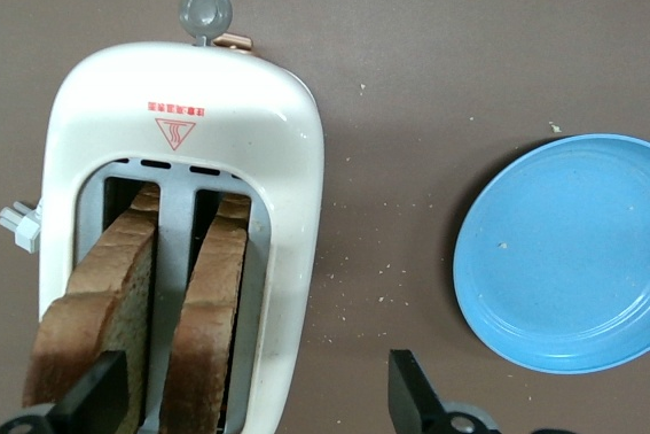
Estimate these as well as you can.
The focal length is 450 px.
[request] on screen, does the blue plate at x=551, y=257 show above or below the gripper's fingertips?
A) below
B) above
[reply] B
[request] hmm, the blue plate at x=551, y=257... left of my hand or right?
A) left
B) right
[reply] B
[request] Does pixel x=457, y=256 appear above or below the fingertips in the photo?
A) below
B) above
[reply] B
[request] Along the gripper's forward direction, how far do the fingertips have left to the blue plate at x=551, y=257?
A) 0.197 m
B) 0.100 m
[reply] A
